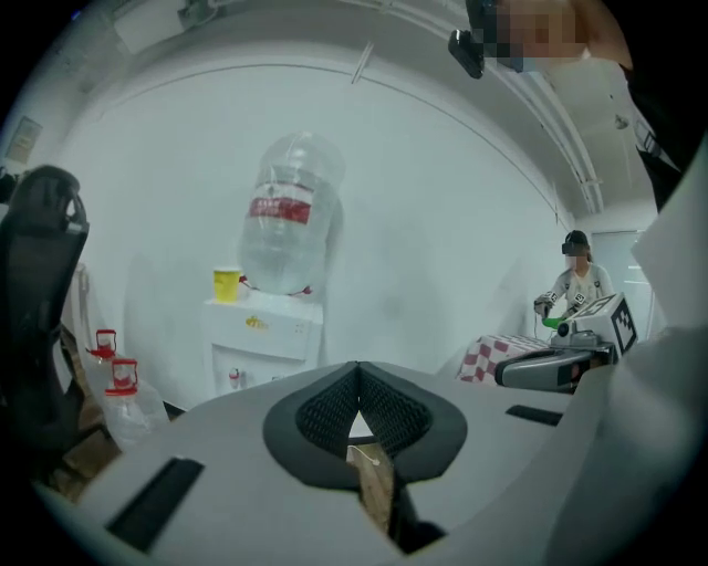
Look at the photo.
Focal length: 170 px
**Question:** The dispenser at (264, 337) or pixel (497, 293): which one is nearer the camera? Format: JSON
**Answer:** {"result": "dispenser at (264, 337)"}

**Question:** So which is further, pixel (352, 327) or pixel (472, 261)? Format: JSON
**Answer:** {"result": "pixel (472, 261)"}

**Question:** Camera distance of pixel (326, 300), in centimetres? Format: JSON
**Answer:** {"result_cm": 66.3}

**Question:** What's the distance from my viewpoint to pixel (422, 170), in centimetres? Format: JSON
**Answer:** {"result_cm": 72.2}

